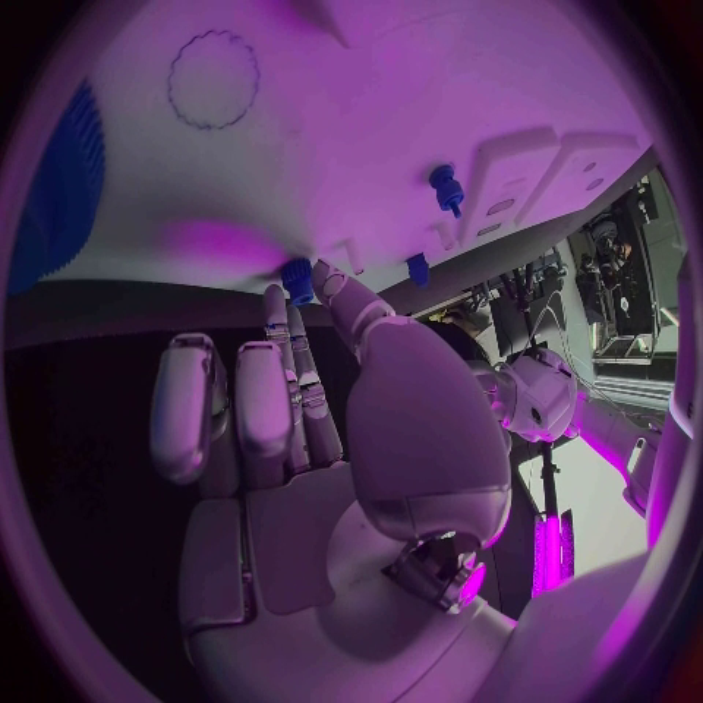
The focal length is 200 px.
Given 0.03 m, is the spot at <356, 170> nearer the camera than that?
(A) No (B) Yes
A
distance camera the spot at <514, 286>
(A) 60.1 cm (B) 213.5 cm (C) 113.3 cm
A
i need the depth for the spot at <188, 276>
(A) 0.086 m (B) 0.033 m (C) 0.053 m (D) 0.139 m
A
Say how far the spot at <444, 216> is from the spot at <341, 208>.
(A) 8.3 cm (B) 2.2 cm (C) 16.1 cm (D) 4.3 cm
A
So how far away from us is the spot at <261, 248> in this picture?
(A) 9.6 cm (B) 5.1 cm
A
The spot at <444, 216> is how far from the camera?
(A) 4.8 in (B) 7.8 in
A
